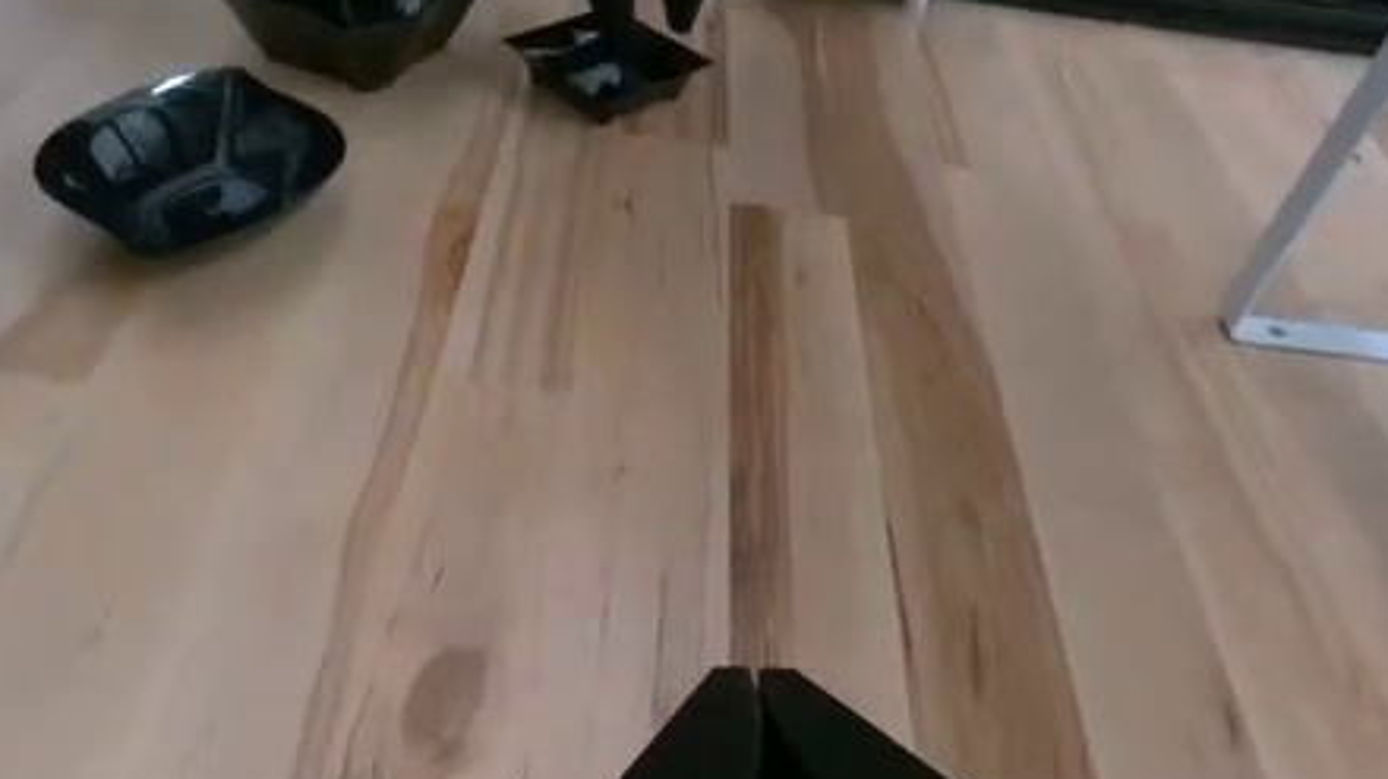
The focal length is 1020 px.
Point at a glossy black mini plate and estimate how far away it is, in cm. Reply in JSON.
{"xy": [203, 152], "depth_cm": 34.6}
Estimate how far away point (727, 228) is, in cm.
37.1
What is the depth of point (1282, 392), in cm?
34.8
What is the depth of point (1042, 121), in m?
0.46
